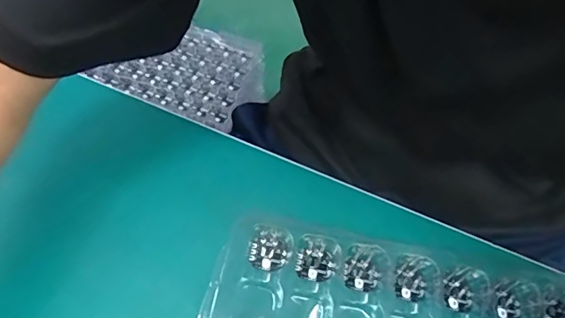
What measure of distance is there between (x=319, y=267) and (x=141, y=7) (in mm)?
193

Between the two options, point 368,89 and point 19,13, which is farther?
point 368,89

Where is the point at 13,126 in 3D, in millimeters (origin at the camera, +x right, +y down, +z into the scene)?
(-149, -18, 257)

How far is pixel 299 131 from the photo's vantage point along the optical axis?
480mm

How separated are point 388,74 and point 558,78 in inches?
4.15

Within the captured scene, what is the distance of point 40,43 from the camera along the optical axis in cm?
22.4

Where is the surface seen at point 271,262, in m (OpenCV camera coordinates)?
(-0.007, 0.069, 0.308)

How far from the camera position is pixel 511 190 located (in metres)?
0.421

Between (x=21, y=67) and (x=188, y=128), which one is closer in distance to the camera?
(x=21, y=67)

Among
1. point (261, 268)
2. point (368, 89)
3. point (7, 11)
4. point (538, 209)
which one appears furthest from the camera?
point (538, 209)

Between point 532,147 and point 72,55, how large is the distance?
273mm

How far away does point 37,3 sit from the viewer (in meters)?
0.213

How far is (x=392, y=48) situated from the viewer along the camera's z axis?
0.908ft

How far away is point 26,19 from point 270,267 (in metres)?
0.198

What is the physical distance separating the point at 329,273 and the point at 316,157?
7.13 inches

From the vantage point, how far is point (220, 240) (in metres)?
0.360

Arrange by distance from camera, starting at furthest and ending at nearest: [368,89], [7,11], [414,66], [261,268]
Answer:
[368,89]
[261,268]
[414,66]
[7,11]

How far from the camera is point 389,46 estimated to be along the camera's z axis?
10.89 inches

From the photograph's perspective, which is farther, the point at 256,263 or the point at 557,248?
the point at 557,248

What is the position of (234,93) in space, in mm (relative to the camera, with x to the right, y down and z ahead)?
(-77, -107, 756)

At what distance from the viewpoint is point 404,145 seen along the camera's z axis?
0.429 metres

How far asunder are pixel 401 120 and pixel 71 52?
0.782ft

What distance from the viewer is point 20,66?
229 millimetres
